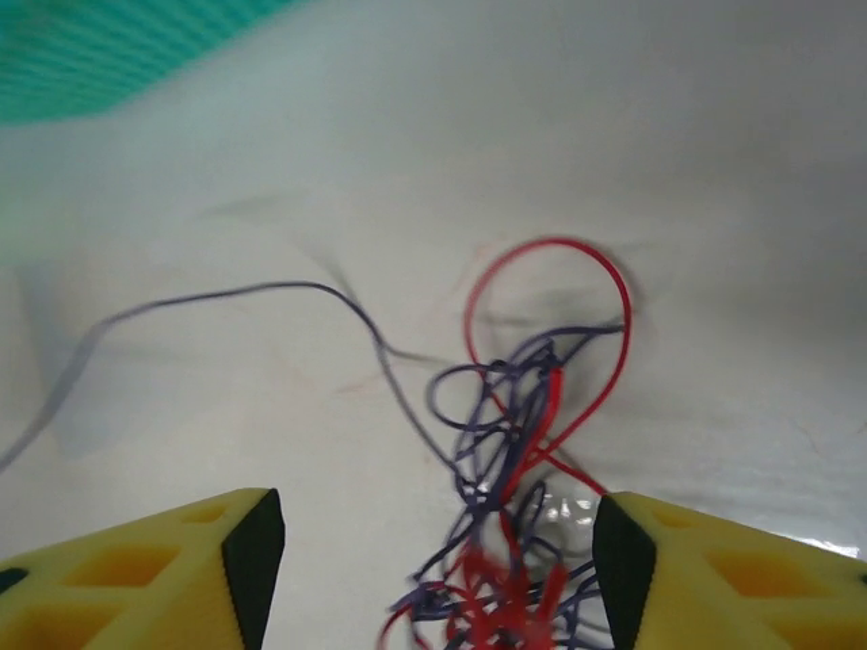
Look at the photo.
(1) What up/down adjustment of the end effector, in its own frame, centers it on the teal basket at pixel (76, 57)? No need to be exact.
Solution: Up 0.07 m
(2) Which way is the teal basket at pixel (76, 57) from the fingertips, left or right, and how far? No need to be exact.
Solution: Left 0.11 m
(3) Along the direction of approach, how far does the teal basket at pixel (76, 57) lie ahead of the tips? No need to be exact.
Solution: 0.11 m
